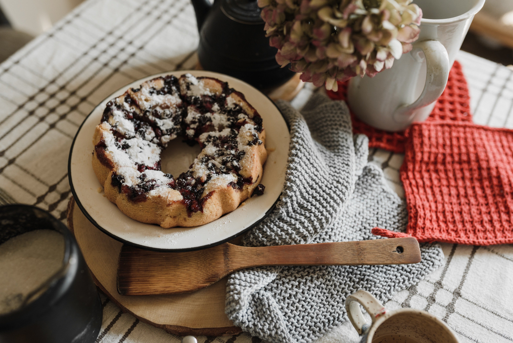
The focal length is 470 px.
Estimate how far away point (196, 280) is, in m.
0.470
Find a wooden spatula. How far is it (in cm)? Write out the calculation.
Pixel: (238, 257)
Opposite edges: (117, 274), (417, 247)
Size in the image = √((417 − 117)² + (274 − 247)²) = 301 px
Real size ≈ 30.4 cm
Depth = focal length × real size ÷ size in the image = 470 × 30.4 ÷ 301 = 47.5 cm
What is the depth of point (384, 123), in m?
0.591
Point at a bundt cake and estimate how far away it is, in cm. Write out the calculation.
Pixel: (192, 123)
Opposite edges: (92, 158), (263, 144)
Size in the image = √((263 − 92)² + (158 − 144)²) = 172 px
Real size ≈ 18.6 cm
Depth = focal length × real size ÷ size in the image = 470 × 18.6 ÷ 172 = 50.8 cm
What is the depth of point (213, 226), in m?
0.481
